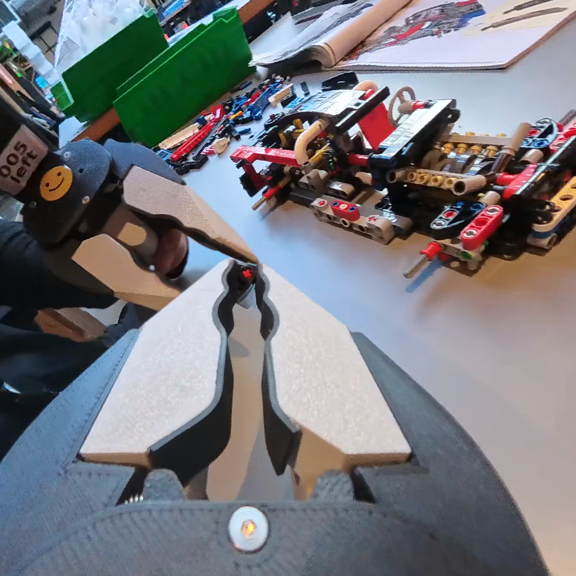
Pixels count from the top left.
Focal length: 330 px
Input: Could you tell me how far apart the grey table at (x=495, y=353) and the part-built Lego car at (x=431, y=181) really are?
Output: The direct distance between the grey table at (x=495, y=353) and the part-built Lego car at (x=431, y=181) works out to 9.4 centimetres.
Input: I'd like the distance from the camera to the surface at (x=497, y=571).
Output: From the lens, the surface at (x=497, y=571) is about 5.2 centimetres away.
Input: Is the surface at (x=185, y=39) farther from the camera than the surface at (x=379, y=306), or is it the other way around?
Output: Of the surface at (x=185, y=39) and the surface at (x=379, y=306), the camera is farther from the surface at (x=185, y=39).
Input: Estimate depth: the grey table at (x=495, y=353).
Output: From the lens, the grey table at (x=495, y=353) is about 15.7 centimetres away.
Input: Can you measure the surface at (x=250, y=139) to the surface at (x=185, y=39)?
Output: Straight-line distance, the surface at (x=250, y=139) to the surface at (x=185, y=39): 50.5 centimetres.
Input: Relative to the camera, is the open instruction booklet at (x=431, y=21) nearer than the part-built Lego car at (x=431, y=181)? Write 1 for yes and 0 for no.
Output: 0
